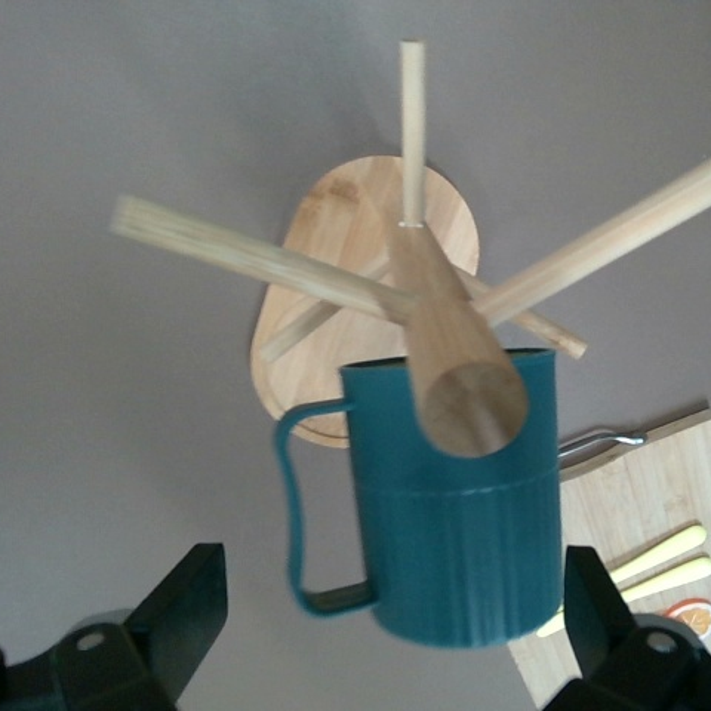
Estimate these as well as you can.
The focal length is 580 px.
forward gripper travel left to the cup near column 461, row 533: 0.012 m
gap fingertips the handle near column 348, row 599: 0.042 m
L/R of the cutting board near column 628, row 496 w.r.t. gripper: Right
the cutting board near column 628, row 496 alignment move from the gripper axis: Right 0.177 m / down 0.080 m
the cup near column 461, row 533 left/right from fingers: Right 0.019 m
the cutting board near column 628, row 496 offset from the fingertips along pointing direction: 0.317 m
